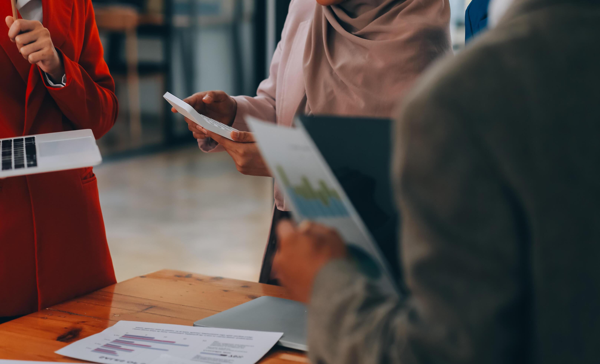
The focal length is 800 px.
Looking from the camera, how much further away is the silver laptop at (266, 319) than the document with bar chart at (317, 191)? Answer in m. Answer: 0.32 m
Find the depth of pixel (597, 241). Answer in m. Answer: 0.87 m
I want to know how far the white calculator at (198, 116) is from the camera. Answer in m. Answer: 1.43 m
hey which is further back, pixel (483, 134) or pixel (339, 102) Answer: pixel (339, 102)
Tell me how far into the scene pixel (295, 91) sits, measured from the camera. Answer in m. Answer: 1.73 m
